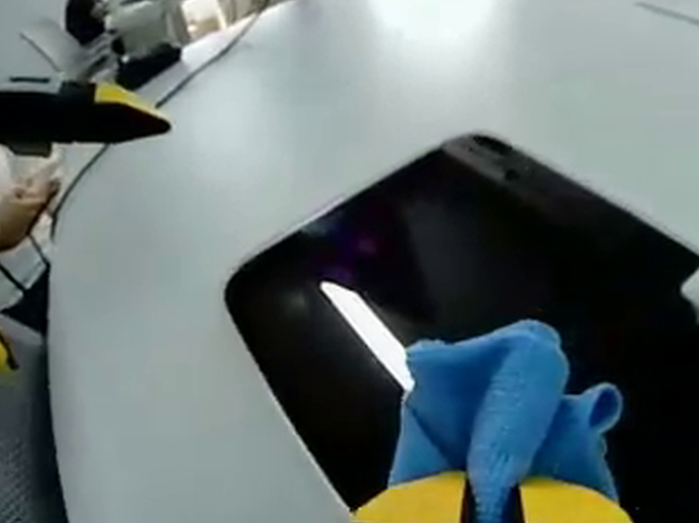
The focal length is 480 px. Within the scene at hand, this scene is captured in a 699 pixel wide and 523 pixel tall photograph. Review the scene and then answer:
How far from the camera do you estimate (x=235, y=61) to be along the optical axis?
0.485m

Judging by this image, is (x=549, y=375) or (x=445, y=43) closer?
(x=549, y=375)

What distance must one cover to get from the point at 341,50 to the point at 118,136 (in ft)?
0.809

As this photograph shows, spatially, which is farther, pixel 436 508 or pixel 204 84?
pixel 204 84

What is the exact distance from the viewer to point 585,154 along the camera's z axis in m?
0.216

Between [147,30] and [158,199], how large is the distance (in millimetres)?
2487

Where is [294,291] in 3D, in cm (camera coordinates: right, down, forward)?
(-2.4, 1.3, 20.0)

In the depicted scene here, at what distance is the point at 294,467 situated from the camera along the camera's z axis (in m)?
0.149

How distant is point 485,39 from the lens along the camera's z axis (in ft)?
1.159

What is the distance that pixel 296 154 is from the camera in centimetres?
28.8

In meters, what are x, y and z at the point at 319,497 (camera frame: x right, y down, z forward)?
(-0.013, 0.074, 0.139)

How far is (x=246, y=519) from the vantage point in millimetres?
140

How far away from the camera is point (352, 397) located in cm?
15.7

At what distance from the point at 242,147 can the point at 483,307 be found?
0.219 metres

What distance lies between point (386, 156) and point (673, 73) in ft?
0.697

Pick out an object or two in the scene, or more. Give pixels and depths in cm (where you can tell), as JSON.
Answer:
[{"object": "cloth", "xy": [497, 413], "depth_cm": 10.6}, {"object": "mirror", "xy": [666, 368]}]

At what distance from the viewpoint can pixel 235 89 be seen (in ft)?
1.360

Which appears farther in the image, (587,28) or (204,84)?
(204,84)
